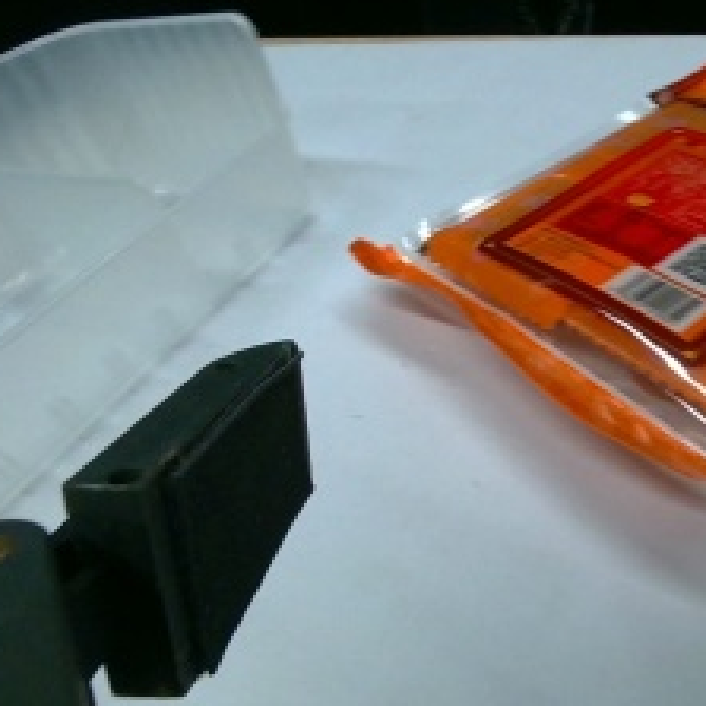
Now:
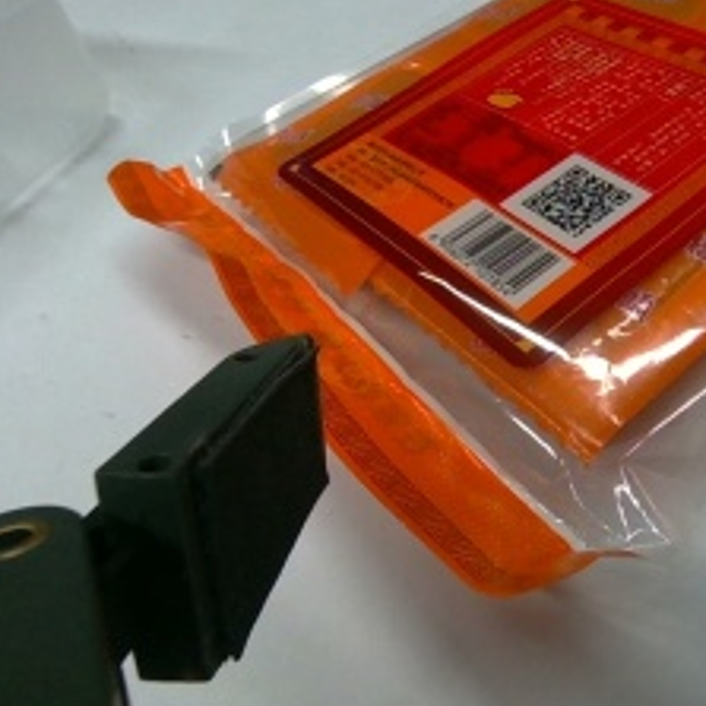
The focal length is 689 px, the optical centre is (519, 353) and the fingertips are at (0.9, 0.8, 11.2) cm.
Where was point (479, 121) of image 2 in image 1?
[625, 214]
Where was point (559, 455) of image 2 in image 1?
out of view
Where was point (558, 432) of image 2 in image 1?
out of view
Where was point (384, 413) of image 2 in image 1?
[587, 403]
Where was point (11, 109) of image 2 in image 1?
[256, 205]
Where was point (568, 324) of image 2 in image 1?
out of view
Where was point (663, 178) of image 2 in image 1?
out of view
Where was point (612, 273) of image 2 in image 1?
out of view
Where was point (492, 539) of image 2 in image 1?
[681, 471]
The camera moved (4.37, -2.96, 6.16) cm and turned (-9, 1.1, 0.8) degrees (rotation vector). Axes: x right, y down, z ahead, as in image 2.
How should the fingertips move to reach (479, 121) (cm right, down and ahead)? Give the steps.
Same point in image 1: (625, 214)
Lens distortion: small
Without the rotation = (625, 214) rotated by (9, -1.1, -0.8) degrees = (613, 96)
Shift in x = 613 - 479 = 134 px
Pixels from centre = 613 - 519 = 94 px
Depth = (focal length × move right - pixels from centre × move ahead) / shift = (689 × 4.37 - 94 × 6.16) / 134 = (3010.93 - 579.04) / 134 = 2431.89 / 134 = 18.1 cm
Right of the camera = (x - centre x) × depth / focal length = (479 - 519) × 18.1 / 689 = -1.1 cm
Down from the camera = (y - centre y) × depth / focal length = (121 - 353) × 18.1 / 689 = -6.1 cm
From the fingertips = (right, down, depth) - fingertips = (-1.1, -6.1, 18.1) - (0.9, 0.8, 11.2) = (-2.0, -6.9, 6.9) cm
If I closed now, would that point be between the fingertips? no
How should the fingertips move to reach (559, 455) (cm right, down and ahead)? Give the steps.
Same point in image 1: out of view, so can't triangulate
Estimated depth ≈ 13.4 cm
Right of the camera = (x - centre x) × depth / focal length = (559 - 519) × 13.4 / 689 = 0.8 cm
Down from the camera = (y - centre y) × depth / focal length = (455 - 353) × 13.4 / 689 = 2.0 cm
From the fingertips = (right, down, depth) - fingertips = (0.8, 2.0, 13.4) - (0.9, 0.8, 11.2) = (-0.1, 1.2, 2.2) cm
If I closed now, would that point be between the fingertips? no
